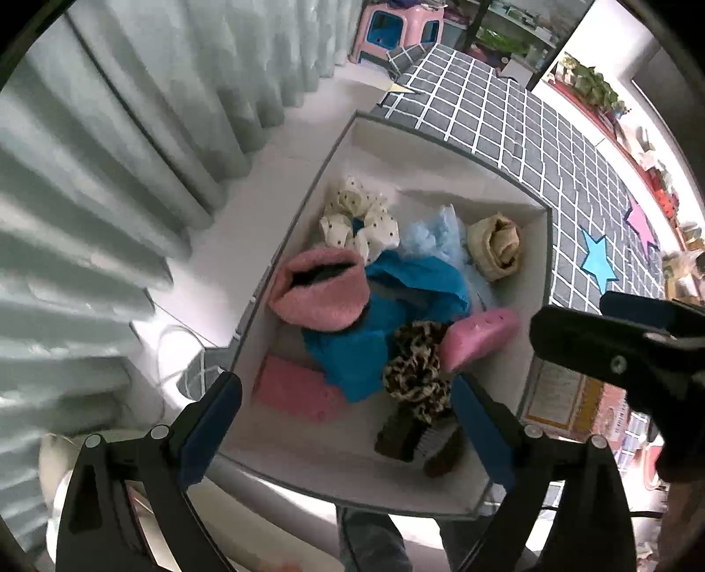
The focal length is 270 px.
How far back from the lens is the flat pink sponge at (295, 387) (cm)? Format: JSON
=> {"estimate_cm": 21.7}
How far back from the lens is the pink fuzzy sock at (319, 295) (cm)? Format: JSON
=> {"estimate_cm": 16.0}
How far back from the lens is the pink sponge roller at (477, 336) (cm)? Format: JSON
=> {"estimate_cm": 18.1}
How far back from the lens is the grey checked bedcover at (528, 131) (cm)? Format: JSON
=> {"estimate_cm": 32.4}
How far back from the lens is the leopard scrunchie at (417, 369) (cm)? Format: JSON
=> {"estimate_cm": 17.9}
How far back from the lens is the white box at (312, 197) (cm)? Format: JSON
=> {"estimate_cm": 17.4}
